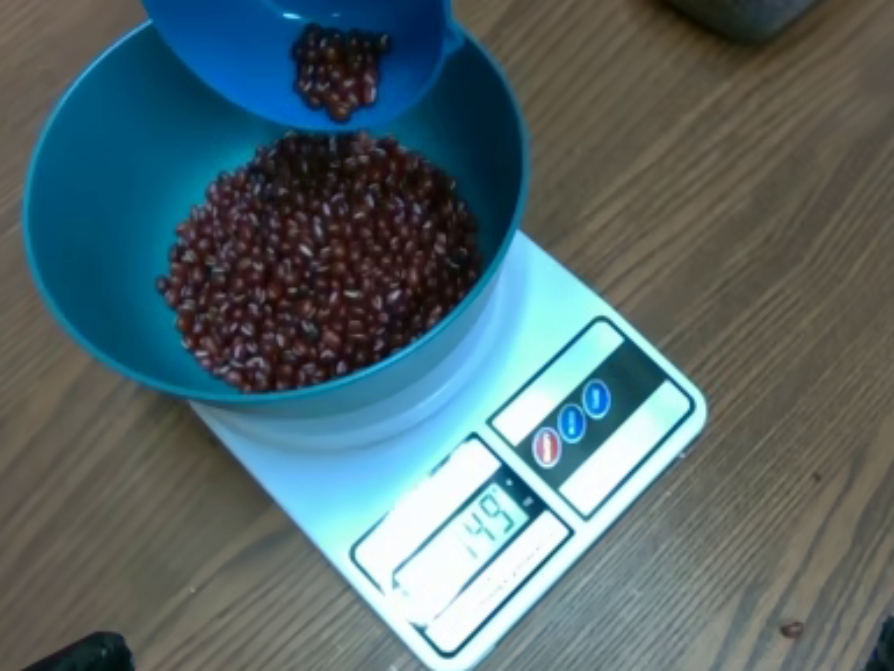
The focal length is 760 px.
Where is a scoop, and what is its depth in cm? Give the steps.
Pixel: (231, 29)
Opposite edges: (182, 61), (444, 61)
Size in the image = 444 - 182 = 262 px
Physical size ≈ 9.3 cm
Depth = focal length · physical size / size in the image = 760 · 9.3 / 262 = 27.0 cm
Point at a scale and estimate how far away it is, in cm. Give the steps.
Pixel: (456, 488)
Opposite edges: (321, 547), (584, 285)
Size in the image = √((584 - 321)² + (547 - 285)²) = 371 px
Physical size ≈ 15.0 cm
Depth = focal length · physical size / size in the image = 760 · 15.0 / 371 = 30.7 cm
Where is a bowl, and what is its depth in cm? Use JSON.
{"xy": [147, 133], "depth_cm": 28.9}
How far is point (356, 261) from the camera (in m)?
0.28
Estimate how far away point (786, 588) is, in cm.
29.5
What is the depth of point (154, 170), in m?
0.30
